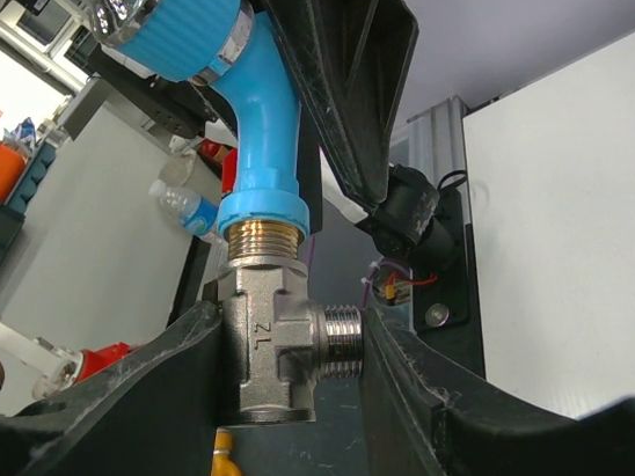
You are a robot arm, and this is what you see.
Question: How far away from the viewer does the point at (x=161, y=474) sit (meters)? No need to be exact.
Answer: 0.08m.

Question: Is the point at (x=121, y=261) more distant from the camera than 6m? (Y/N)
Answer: N.

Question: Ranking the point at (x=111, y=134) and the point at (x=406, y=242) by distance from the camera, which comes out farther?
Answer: The point at (x=111, y=134).

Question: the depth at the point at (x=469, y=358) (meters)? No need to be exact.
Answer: 0.53m.

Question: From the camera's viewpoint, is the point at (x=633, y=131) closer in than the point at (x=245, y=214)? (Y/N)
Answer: N.

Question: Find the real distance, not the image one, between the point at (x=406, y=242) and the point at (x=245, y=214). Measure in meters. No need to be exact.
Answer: 0.42m.

